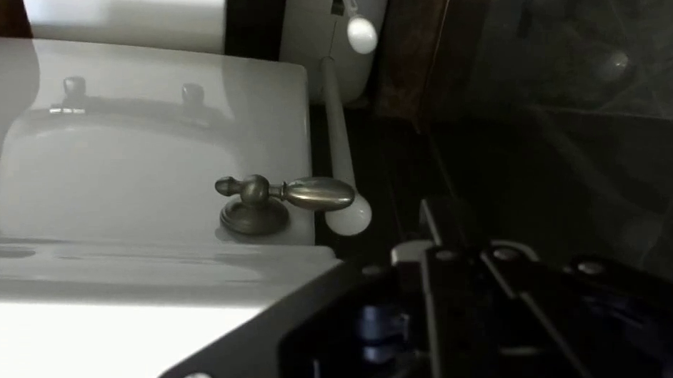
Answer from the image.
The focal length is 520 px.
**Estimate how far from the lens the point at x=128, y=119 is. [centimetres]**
43.7

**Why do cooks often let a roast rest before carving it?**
Resting helps the meat hold on to more of its juices when it is cut.

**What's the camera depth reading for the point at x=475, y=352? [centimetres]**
8.6

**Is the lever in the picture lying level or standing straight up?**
Lying roughly level

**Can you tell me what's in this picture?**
It shows a glossy white tank, probably a toilet's, with a metal lever, a white rod with a rounded end beside it, and a dark gripper in front.

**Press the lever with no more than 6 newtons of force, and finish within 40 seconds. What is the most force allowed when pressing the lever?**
The most force allowed is 6 newtons.

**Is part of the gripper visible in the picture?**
Yes, dark gripper parts can be seen along the bottom right.

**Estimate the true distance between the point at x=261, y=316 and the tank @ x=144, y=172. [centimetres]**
29.9

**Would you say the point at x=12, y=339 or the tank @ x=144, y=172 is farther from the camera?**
tank @ x=144, y=172

